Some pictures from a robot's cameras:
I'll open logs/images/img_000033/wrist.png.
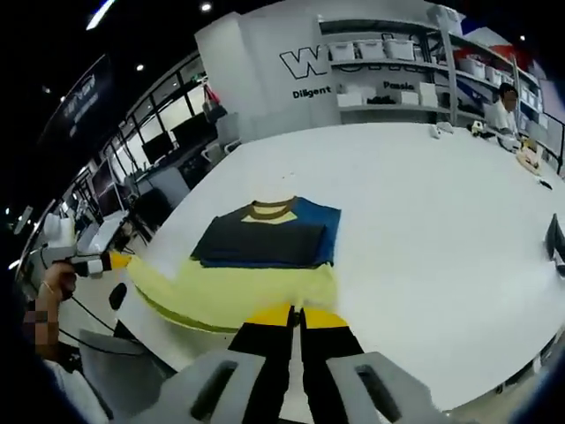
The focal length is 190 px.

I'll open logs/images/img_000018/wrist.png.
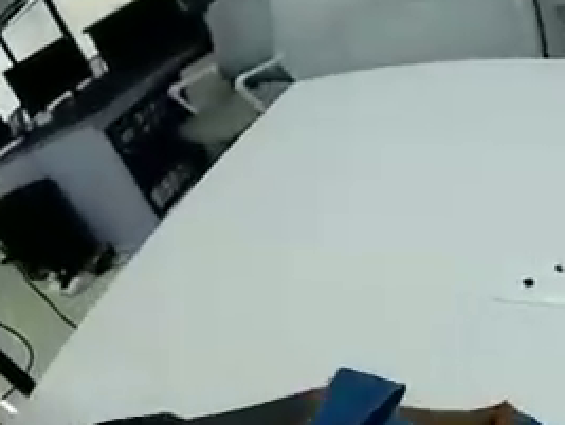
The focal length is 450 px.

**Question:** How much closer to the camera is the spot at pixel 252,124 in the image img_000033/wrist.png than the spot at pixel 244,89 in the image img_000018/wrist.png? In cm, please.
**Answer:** 57.3 centimetres

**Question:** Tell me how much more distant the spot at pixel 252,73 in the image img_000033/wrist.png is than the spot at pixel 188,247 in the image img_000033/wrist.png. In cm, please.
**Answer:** Around 145.1 centimetres

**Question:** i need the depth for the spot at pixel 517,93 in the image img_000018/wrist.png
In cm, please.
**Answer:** Around 61.9 centimetres

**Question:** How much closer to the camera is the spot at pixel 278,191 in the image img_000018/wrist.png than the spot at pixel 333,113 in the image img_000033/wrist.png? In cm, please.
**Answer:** 170.3 centimetres

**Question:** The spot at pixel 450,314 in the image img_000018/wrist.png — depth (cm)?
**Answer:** Around 33.2 centimetres

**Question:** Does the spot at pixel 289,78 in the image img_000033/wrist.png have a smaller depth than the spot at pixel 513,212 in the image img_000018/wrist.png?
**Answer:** No

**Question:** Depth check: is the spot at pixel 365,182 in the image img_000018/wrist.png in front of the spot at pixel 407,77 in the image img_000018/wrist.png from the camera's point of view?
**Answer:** Yes

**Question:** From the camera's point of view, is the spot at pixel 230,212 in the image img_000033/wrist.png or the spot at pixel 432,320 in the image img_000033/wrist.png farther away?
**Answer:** The spot at pixel 230,212 in the image img_000033/wrist.png

